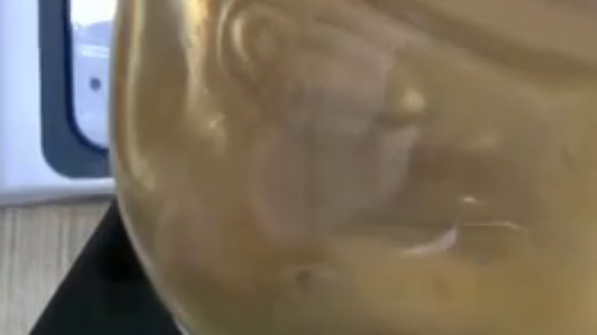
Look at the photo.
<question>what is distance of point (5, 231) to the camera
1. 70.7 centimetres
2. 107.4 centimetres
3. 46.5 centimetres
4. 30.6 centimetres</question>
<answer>4. 30.6 centimetres</answer>
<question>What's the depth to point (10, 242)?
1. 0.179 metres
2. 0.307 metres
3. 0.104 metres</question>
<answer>2. 0.307 metres</answer>
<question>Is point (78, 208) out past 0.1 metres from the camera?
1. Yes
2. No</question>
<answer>1. Yes</answer>
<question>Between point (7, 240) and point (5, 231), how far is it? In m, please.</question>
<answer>0.004 metres.</answer>
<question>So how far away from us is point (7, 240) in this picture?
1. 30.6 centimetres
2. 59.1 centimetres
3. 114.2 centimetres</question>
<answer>1. 30.6 centimetres</answer>
